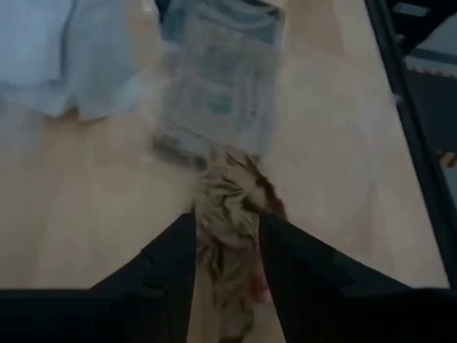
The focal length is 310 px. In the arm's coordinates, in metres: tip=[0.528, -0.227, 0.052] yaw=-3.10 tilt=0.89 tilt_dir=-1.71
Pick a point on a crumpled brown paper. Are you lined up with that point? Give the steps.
Crumpled brown paper: at (228, 204)
Where the gripper would land if lowered straight down: (215, 246)
Error right in the picture ≈ 0.005 m
Error up in the picture ≈ 0.017 m
Picture right, in the arm's axes = (cos(yaw), sin(yaw)) = (cos(-3.10), sin(-3.10)) = (-0.999, -0.042)
Picture up, in the arm's axes = (-sin(yaw), cos(yaw)) = (0.042, -0.999)
Move = error right · picture right + error up · picture up = 0.005 · (-0.999, -0.042) + 0.017 · (0.042, -0.999) = (-0.004, -0.017) m
Goal = tip + move = (0.528, -0.227) + (-0.004, -0.017) = (0.524, -0.244) m
Length of the move = √((-0.004)² + (-0.017)²) = 0.017 m
Lined up (within 0.02 m)? 0.017 < 0.02, so yes
